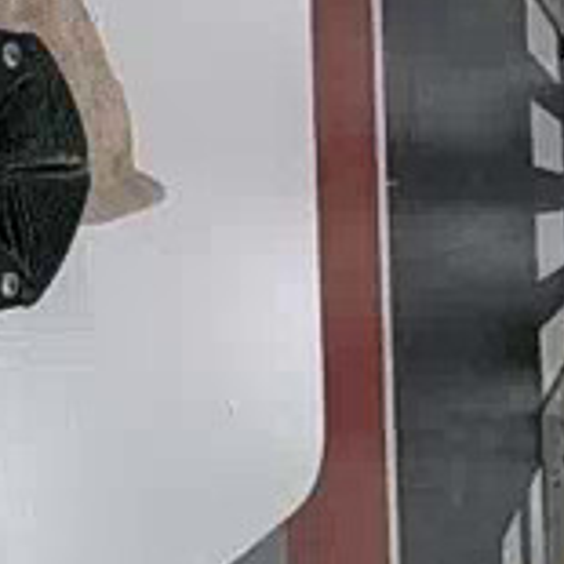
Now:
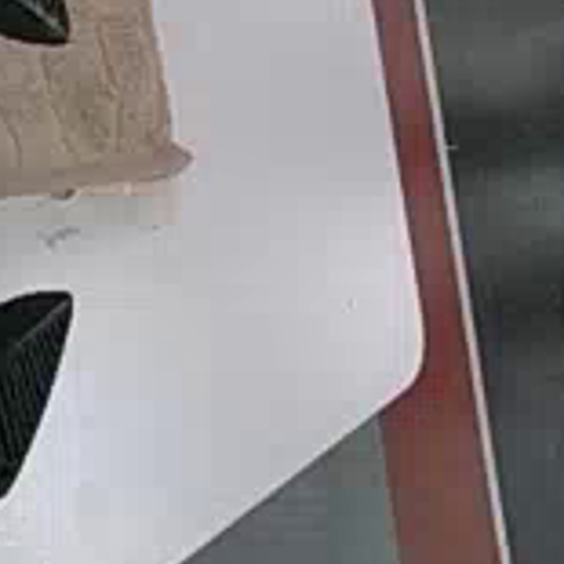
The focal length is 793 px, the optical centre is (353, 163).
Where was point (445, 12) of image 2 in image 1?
[403, 46]
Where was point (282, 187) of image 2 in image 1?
[171, 280]
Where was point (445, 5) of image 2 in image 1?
[404, 38]
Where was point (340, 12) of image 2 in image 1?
[273, 71]
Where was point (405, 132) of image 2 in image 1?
[347, 163]
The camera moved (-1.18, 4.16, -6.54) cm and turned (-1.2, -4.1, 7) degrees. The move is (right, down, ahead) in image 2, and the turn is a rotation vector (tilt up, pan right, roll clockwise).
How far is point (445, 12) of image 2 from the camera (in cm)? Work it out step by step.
In image 1: (403, 46)
Lens distortion: small
Without the rotation = (403, 46) rotated by (1.2, 4.1, -7) degrees = (445, 19)
Parallax in y = 19 - 12 = 7 px, too small to triangulate
Depth by eye: about 351.0 cm
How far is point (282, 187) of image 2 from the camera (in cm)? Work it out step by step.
In image 1: (171, 280)
Lens distortion: small
Without the rotation = (171, 280) rotated by (1.2, 4.1, -7) degrees = (244, 279)
Parallax in y = 279 - 187 = 92 px
Pixels from centre = 279 - 163 = 116 px
Depth = (focal length * move down - pixels from centre * move ahead) / parallax = (793 * 4.16 - 116 * (-6.54)) / 92 = (3298.88 - (-758.64)) / 92 = 4057.52 / 92 = 44.1 cm
